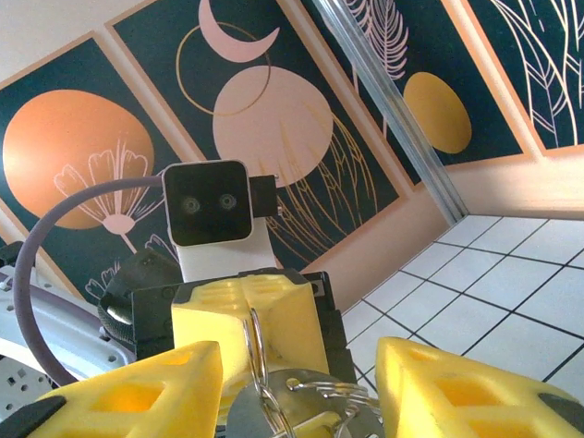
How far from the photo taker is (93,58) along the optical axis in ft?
2.25

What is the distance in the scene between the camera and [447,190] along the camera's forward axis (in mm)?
825

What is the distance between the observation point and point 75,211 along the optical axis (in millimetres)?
693

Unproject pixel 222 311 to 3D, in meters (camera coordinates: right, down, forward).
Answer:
(-0.021, 0.029, 0.112)

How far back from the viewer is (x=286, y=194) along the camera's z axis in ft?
2.56

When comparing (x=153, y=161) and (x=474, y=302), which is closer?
(x=474, y=302)

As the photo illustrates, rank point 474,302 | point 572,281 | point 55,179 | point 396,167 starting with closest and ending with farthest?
point 572,281 < point 474,302 < point 55,179 < point 396,167

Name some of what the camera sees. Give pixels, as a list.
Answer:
- keyring (273, 403)

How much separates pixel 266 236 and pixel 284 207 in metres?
0.58

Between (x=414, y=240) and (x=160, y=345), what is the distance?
754 mm

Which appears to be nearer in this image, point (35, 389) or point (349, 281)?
point (35, 389)

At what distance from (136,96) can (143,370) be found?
0.74 m

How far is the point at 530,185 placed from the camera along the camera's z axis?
62.6cm

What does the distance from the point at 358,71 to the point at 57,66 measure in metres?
0.59

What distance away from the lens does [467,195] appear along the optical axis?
79.9cm

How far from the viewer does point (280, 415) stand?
9.0 centimetres

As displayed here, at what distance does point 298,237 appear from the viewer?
78.6 centimetres

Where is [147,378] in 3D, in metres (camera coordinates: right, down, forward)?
(-0.028, 0.031, 0.070)
